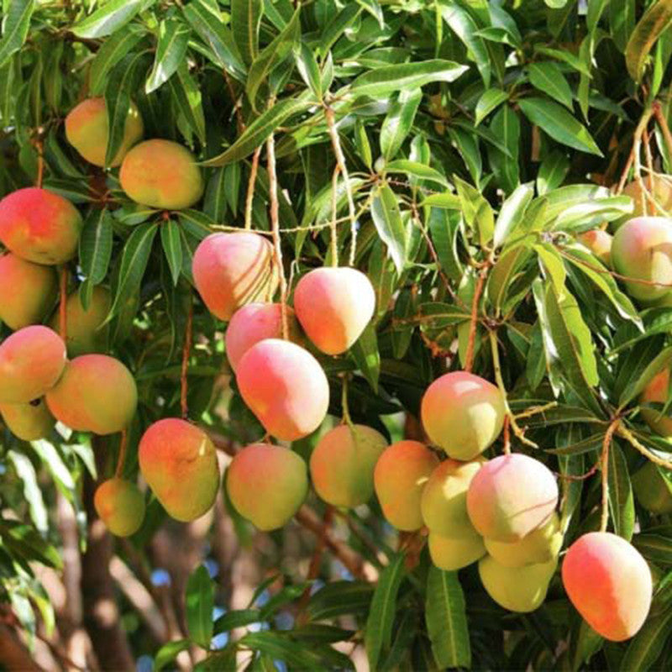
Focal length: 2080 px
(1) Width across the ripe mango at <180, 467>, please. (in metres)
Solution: ~0.08 m
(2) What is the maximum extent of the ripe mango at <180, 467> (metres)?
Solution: ~0.11 m
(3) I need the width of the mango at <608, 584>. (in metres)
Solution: ~0.08 m
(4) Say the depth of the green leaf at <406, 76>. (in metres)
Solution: ~2.23 m
